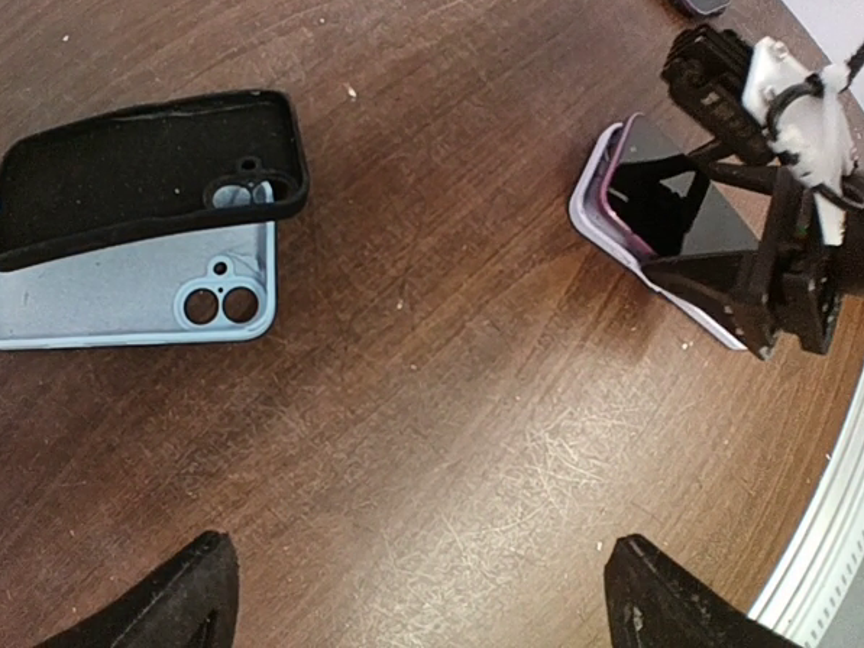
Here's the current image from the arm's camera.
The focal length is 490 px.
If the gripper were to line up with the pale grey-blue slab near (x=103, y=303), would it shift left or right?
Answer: Left.
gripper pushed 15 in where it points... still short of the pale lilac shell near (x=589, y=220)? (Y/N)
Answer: N.
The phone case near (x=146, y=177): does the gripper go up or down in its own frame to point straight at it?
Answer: Up.
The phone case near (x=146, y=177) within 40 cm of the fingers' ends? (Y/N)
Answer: Y.
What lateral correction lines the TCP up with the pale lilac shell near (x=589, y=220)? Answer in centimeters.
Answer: Right 8.5 cm.
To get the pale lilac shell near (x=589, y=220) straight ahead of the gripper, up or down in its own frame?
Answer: Up.
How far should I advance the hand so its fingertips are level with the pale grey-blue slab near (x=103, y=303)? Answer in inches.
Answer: Roughly 4.2 in.
